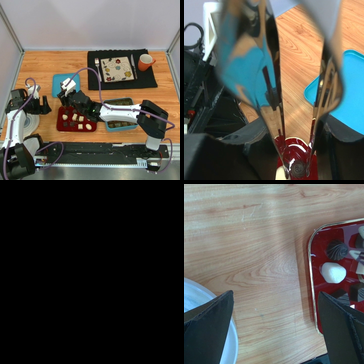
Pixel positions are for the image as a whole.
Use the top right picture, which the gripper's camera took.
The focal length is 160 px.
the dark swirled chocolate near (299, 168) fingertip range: 18 cm
